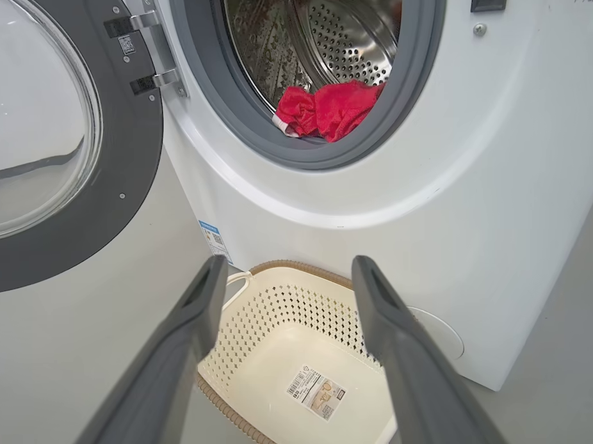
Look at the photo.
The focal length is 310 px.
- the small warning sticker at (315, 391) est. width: 5.5cm
